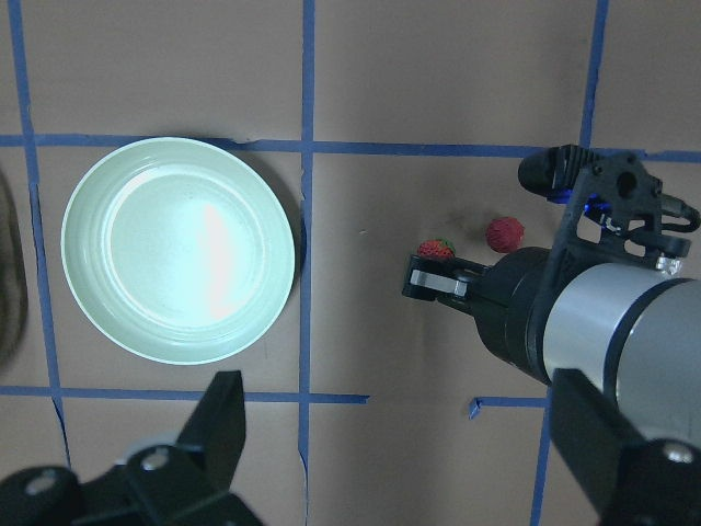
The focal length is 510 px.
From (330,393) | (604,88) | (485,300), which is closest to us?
(485,300)

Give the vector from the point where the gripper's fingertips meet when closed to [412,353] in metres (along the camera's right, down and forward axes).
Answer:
(0.038, 0.048, 0.320)

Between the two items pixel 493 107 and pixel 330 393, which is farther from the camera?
pixel 330 393

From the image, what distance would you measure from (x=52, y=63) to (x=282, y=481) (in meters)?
0.429

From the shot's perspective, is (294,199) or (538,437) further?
(538,437)

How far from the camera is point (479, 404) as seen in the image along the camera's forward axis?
0.491 meters

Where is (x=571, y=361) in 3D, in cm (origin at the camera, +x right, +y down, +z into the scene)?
(9.6, 4.6, 23.3)

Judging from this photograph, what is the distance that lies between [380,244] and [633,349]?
10.52 inches

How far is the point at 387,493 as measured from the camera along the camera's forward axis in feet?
1.692

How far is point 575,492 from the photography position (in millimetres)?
516

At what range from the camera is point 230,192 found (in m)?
0.434

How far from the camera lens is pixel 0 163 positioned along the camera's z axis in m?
0.434

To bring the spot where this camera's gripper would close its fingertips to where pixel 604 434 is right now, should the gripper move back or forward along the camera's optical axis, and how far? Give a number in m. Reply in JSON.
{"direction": "back", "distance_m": 0.045}

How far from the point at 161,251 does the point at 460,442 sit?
1.095ft

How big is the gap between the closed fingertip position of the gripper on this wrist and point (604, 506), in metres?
0.065

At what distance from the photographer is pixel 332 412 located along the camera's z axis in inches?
19.41

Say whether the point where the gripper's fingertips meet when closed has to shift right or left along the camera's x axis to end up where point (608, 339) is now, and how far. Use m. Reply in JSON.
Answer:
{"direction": "right", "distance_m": 0.094}

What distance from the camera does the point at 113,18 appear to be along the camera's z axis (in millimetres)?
408

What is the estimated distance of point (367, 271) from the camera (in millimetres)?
459

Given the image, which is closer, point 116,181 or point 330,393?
point 116,181

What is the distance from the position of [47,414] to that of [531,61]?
1.779 ft

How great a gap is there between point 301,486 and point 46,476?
0.456 m

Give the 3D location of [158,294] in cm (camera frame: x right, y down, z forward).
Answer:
(-17.9, 3.0, 45.6)

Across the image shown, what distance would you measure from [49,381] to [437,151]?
41.6cm

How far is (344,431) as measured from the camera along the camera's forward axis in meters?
0.498

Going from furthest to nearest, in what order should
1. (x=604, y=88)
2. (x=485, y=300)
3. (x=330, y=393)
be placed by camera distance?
(x=330, y=393), (x=604, y=88), (x=485, y=300)

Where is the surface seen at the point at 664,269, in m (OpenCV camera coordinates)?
(0.163, 0.005, 0.274)
